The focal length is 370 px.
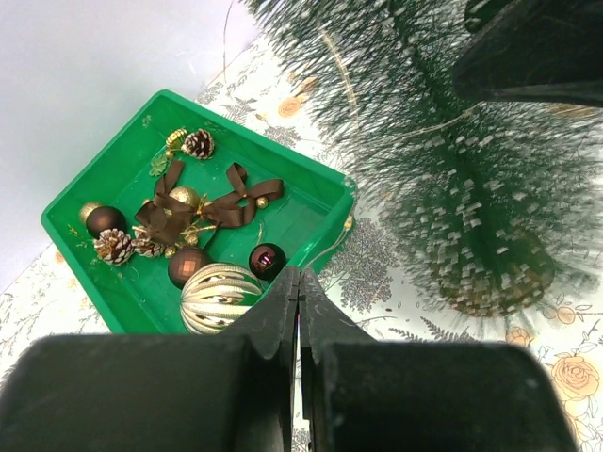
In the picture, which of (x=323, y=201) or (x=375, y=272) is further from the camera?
(x=323, y=201)

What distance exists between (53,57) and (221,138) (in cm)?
22.1

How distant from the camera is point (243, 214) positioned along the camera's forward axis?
415 millimetres

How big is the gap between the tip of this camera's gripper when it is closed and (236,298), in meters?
0.174

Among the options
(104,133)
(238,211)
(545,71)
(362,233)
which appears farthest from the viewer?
(104,133)

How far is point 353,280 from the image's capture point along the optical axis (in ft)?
1.133

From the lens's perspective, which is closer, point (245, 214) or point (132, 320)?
point (132, 320)

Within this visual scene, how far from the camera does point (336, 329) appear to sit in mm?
85

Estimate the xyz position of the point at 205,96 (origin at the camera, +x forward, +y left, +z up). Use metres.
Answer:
(0.584, 0.155, 0.212)

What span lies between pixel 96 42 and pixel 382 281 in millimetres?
458

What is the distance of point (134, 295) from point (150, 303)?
28 mm

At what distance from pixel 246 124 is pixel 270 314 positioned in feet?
1.488

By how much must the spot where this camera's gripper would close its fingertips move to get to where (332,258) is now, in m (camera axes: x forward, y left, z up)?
(0.215, -0.031, -0.009)

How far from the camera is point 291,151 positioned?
0.369m

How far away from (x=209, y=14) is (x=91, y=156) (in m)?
0.271

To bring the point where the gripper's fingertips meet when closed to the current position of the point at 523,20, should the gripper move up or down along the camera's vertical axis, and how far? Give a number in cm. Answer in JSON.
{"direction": "up", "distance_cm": 7.3}

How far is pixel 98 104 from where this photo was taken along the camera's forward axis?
0.500 m

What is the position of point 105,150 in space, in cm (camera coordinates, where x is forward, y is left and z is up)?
(50.5, 27.2, 11.0)

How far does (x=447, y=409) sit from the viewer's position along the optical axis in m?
0.030

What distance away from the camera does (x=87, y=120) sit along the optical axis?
19.66 inches

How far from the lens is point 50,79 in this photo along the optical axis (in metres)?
0.449

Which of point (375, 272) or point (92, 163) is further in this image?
point (92, 163)

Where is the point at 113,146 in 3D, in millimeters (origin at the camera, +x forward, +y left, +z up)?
(508, 264, 116)

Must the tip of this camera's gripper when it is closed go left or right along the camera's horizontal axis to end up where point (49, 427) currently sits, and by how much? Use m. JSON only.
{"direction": "left", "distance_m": 0.018}

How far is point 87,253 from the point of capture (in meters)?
0.449

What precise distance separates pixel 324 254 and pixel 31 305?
0.436 metres

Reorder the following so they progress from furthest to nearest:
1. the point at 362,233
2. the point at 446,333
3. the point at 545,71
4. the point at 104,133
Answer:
the point at 104,133
the point at 362,233
the point at 446,333
the point at 545,71
